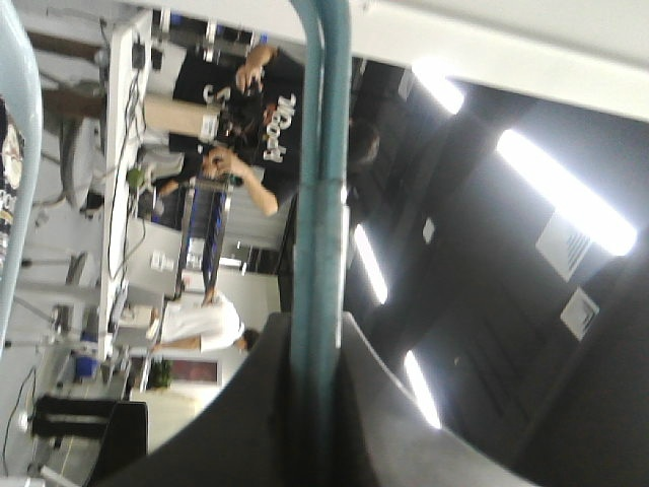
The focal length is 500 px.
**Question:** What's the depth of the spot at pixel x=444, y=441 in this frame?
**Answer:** 70 millimeters.

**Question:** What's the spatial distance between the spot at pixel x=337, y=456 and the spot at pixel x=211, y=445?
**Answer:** 37 millimeters.

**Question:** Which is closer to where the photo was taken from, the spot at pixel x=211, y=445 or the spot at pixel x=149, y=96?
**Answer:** The spot at pixel x=211, y=445.

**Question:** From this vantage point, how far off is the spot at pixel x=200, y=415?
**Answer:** 77 millimeters.

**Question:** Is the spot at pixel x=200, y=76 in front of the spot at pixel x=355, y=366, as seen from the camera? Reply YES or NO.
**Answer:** NO.

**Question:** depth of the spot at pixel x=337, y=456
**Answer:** 97 millimeters.

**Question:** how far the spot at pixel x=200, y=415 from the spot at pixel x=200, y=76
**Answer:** 2354 millimeters.

